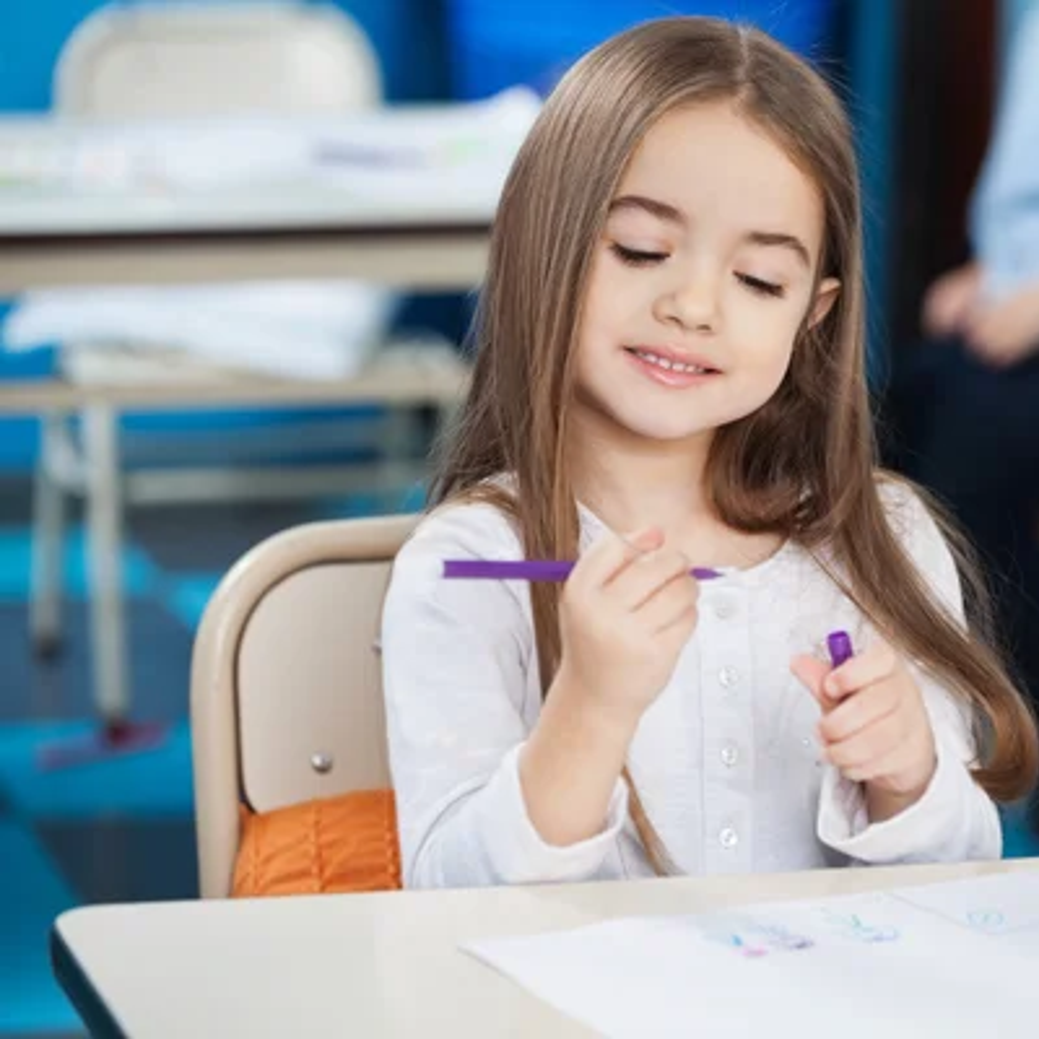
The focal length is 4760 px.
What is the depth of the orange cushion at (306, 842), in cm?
213.0
